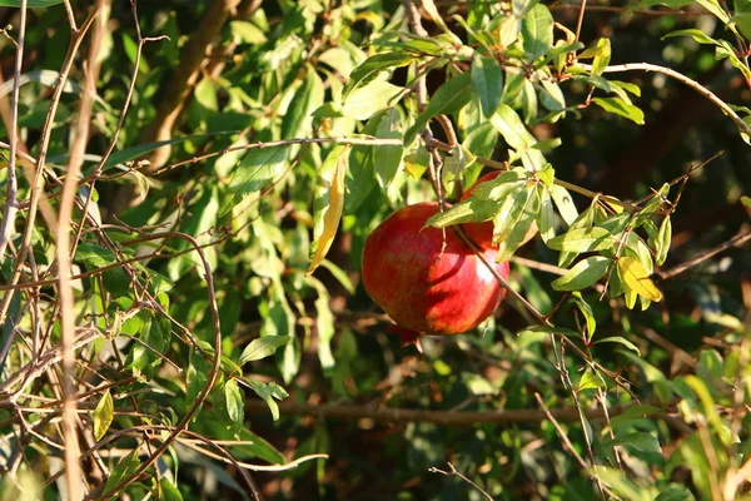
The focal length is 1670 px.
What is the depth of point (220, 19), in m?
1.255
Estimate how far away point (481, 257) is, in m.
0.956
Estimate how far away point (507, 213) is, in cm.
89.1
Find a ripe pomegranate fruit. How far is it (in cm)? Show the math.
Position in the image: (428, 276)
Opposite edges: (368, 236), (488, 316)
Size in the image = sqrt((488 - 368)**2 + (316 - 236)**2) = 144 px
Actual size ~ 8.5 cm
Distance from the camera = focal length * actual size / size in the image = 1670 * 8.5 / 144 = 98.6 cm
